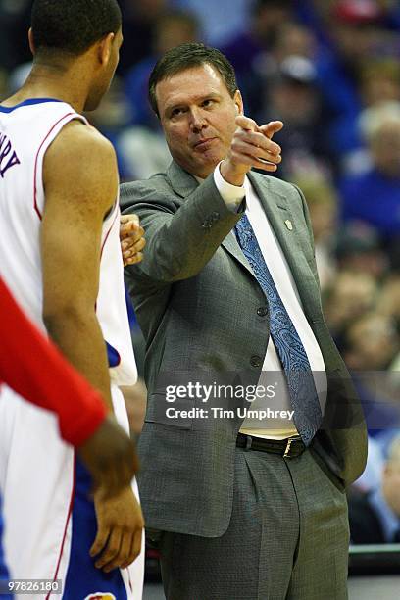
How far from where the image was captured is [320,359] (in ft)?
21.2

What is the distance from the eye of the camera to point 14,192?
5.03 metres

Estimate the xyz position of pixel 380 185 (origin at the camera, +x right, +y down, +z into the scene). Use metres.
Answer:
(1.35, -0.85, 16.73)

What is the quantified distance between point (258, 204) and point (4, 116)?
1.60 metres

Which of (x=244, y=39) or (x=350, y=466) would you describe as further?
(x=244, y=39)

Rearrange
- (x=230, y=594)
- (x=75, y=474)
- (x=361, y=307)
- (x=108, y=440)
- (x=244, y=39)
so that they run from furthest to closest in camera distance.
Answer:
(x=244, y=39), (x=361, y=307), (x=230, y=594), (x=75, y=474), (x=108, y=440)

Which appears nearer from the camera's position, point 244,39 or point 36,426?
point 36,426

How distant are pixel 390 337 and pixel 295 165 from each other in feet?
11.1

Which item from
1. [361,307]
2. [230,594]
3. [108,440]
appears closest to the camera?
[108,440]

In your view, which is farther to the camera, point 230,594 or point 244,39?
point 244,39

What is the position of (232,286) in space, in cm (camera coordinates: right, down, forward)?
(9, -4, 621)

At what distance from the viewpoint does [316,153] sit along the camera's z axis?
1702 centimetres

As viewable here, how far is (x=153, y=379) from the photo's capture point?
6273 mm

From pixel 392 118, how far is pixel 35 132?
11568 mm

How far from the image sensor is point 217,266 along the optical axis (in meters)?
6.24

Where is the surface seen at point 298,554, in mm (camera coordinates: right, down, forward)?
(270, 697, 6164)

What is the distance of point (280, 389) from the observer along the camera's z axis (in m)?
6.24

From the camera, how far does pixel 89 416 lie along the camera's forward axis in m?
3.64

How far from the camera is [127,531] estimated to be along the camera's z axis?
4.93m

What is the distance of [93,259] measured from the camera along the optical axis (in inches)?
194

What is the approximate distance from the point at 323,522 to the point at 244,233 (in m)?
0.87

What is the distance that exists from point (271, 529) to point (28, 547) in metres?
1.28

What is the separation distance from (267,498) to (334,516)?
1.24 ft
